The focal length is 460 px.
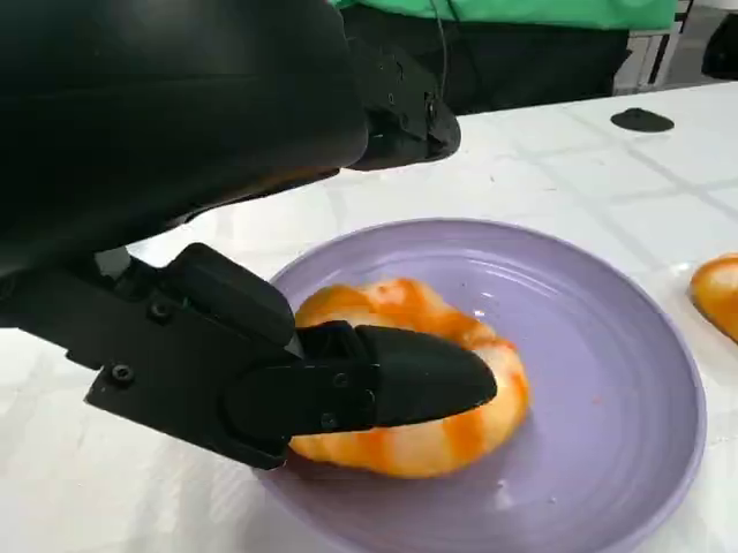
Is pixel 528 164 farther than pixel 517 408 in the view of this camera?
Yes

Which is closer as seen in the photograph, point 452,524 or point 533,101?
point 452,524

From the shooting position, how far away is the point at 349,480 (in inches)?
6.71

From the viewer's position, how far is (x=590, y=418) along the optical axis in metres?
0.19

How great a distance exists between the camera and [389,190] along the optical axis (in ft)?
1.22

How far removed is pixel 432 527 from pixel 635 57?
0.74m

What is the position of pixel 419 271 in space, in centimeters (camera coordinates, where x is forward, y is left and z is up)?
(26.8, -2.6, 0.4)

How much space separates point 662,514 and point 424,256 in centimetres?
17.4

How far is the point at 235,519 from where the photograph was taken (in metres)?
0.17

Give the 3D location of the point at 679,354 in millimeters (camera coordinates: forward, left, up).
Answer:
(188, -128, -32)

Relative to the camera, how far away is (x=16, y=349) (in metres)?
0.25

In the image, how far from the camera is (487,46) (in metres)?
0.62

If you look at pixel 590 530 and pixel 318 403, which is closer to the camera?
pixel 318 403

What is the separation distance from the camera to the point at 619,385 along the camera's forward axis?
0.20 metres

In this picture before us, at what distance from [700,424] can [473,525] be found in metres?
0.09

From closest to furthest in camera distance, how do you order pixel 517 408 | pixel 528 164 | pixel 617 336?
pixel 517 408 → pixel 617 336 → pixel 528 164

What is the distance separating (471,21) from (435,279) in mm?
493

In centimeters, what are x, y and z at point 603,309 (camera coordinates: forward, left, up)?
(23.0, -11.6, -1.6)

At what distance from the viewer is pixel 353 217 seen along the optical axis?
0.34 meters

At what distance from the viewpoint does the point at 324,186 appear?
1.259 ft

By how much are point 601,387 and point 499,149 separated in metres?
0.28

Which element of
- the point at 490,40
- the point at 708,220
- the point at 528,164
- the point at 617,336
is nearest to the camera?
the point at 617,336
